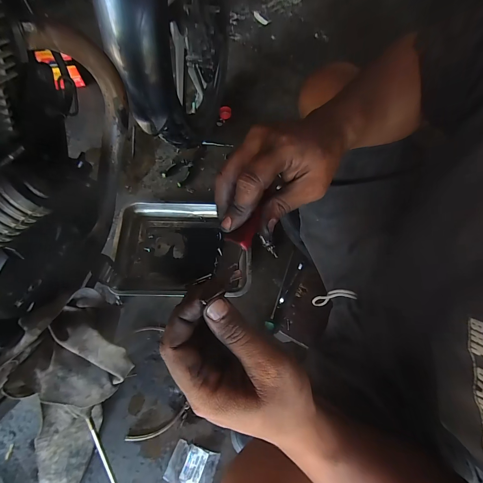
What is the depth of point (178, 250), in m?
0.694
